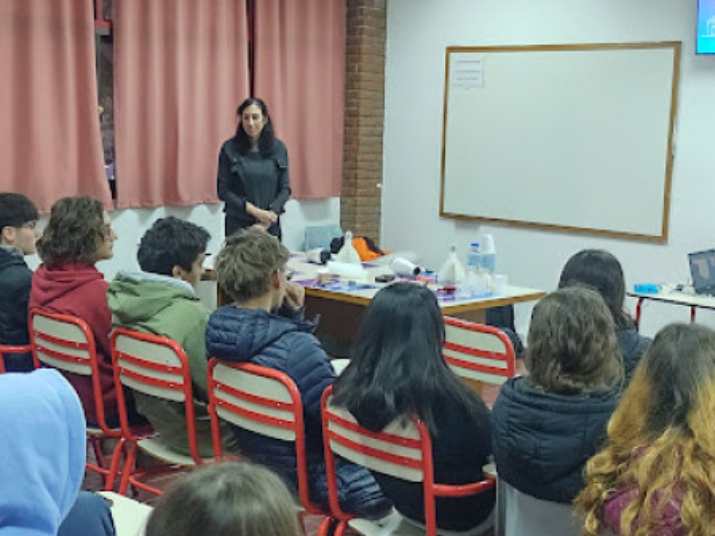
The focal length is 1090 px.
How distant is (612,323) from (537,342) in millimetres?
171

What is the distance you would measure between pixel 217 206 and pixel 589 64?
2.57m

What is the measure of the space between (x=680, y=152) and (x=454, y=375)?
13.7ft

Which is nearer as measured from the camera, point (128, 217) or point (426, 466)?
point (426, 466)

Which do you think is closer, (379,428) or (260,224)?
(379,428)

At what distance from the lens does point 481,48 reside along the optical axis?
7.26m

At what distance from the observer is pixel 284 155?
6.50 meters

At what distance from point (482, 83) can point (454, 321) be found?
3.74 metres

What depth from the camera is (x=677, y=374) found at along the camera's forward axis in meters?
1.99

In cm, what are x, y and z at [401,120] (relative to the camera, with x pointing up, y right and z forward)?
(106, 32, 785)

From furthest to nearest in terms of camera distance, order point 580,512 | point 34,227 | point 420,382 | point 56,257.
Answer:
point 34,227 > point 56,257 > point 420,382 > point 580,512

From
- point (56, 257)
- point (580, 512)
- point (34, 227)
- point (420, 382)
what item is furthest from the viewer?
point (34, 227)

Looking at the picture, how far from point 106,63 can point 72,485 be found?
5.49 metres

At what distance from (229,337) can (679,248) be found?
4181 millimetres

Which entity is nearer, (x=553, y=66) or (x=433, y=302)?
(x=433, y=302)

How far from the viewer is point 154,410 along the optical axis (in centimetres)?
346

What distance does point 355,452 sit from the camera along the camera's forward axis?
2673mm

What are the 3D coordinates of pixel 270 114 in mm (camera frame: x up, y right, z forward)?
(1047, -589, 7412)

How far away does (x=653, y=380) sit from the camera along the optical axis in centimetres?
204

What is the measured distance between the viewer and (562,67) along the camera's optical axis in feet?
22.5

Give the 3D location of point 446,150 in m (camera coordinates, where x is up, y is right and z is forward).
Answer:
(0.81, 0.62, 7.55)

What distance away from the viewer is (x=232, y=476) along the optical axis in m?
1.23

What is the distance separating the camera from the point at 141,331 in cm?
337
